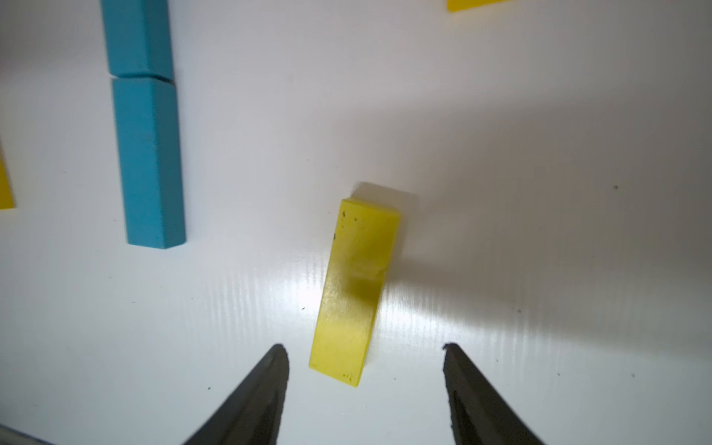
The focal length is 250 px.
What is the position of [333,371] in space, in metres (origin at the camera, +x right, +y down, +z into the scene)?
(-0.015, 0.077, 0.133)

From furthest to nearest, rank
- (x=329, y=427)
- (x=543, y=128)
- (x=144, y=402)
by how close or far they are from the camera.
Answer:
(x=144, y=402)
(x=329, y=427)
(x=543, y=128)

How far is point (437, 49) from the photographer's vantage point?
11.5cm

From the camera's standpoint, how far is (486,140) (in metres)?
0.116

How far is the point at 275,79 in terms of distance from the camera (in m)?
0.131

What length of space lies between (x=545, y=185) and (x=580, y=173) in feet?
0.046

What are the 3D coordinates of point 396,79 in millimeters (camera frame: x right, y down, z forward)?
(17, -62, 120)

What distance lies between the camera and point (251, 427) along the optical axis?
0.232 feet

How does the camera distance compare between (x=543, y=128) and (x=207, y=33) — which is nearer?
(x=543, y=128)

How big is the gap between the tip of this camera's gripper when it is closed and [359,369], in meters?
0.042

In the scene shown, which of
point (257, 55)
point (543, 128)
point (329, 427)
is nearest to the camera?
point (543, 128)

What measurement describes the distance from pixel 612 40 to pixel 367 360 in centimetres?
18.1

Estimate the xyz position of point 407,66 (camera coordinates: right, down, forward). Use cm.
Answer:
(2.2, -6.7, 11.8)

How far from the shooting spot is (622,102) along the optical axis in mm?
104

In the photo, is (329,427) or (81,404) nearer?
(329,427)

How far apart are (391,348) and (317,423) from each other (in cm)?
7.0

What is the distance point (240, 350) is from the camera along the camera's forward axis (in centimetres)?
16.1

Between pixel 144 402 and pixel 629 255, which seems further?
pixel 144 402

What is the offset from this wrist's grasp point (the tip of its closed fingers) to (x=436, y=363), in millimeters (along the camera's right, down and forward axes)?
(41, 24, 42)

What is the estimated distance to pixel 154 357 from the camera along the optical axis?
17.7 centimetres

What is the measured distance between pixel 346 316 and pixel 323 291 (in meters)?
0.017

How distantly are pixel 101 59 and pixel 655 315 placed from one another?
0.327 metres

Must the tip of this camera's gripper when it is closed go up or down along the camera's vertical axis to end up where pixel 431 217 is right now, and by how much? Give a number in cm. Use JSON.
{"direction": "up", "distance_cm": 5.1}

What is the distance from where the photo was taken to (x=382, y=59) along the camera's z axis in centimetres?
12.0

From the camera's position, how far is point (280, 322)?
15.3 cm

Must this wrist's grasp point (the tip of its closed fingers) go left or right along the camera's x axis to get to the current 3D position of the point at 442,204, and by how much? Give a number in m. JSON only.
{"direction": "right", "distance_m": 0.040}
